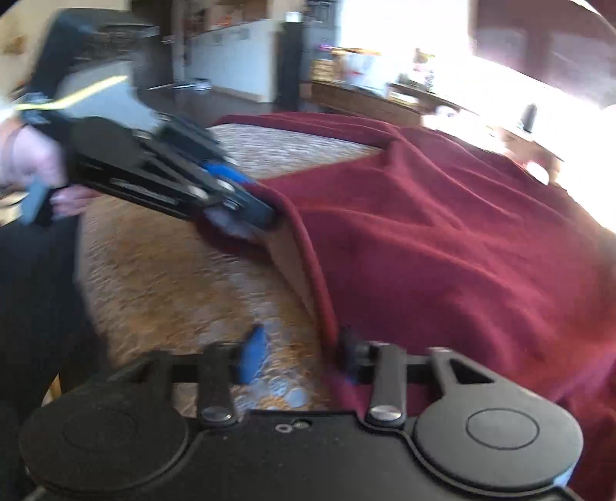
### The surface at (215, 93) is how far from the camera?
Options: 326.8 centimetres | 1343.5 centimetres | 2723.9 centimetres | 662.7 centimetres
326.8 centimetres

### The surface at (472, 276) is how far from the camera?
Options: 53.8 centimetres | 30.9 centimetres | 17.7 centimetres | 93.7 centimetres
17.7 centimetres

### The surface at (205, 110) is how far from the camera?
Options: 121.4 centimetres | 28.8 centimetres | 59.1 centimetres | 249.5 centimetres
249.5 centimetres

